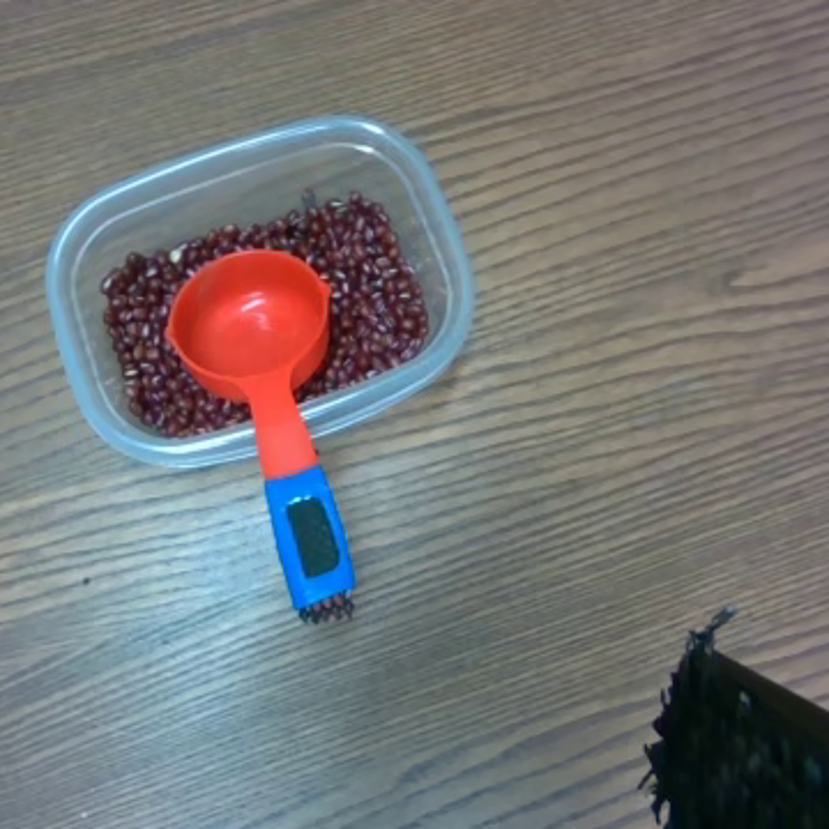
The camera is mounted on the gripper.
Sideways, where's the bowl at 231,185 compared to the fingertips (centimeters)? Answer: 3.4 cm to the left
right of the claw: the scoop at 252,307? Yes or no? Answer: no
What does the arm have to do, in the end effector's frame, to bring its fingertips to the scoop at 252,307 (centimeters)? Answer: 2.6 cm to the left, 2.2 cm down, 24.0 cm forward
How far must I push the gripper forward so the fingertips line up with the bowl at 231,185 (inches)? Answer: 9.7 in
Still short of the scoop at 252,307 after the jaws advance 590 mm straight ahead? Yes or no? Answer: no
